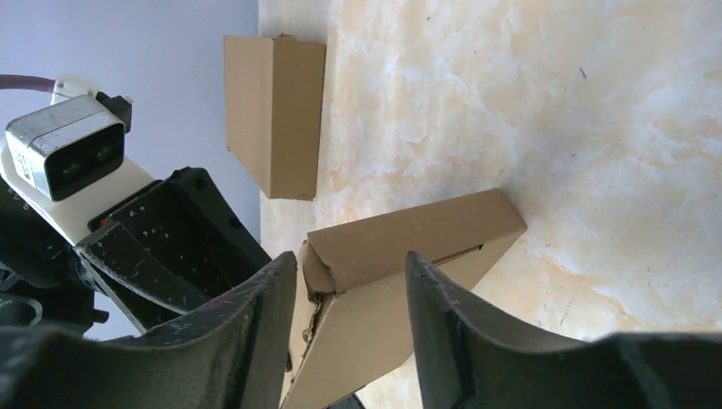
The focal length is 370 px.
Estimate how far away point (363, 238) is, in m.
0.168
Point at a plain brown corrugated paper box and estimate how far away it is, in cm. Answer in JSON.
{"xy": [274, 66], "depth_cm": 39.1}
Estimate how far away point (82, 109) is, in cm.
17.7
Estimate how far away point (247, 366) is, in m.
0.079
